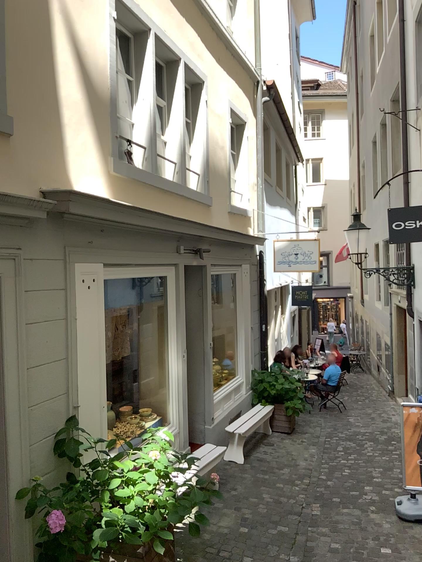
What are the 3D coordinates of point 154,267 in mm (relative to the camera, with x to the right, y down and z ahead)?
(-608, -121, 4914)

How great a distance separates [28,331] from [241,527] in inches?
112

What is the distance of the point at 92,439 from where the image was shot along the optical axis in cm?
361

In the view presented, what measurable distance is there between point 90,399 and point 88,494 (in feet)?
2.88

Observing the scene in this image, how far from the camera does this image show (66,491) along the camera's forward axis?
323 cm

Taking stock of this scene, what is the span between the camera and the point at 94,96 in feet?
13.3

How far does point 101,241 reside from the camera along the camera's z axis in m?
4.11

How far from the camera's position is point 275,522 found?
15.1 feet

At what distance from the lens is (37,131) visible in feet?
10.9

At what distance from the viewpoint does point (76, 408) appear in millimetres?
3764

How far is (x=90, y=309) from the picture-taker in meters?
3.94

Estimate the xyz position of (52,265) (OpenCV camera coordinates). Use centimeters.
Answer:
(-118, -10, 347)

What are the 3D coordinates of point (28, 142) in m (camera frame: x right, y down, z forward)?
(-1.27, -0.95, 3.26)

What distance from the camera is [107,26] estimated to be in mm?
4215

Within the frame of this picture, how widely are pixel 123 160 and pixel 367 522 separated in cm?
424

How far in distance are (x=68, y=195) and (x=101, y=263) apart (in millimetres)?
842

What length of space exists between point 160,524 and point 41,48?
11.2 ft
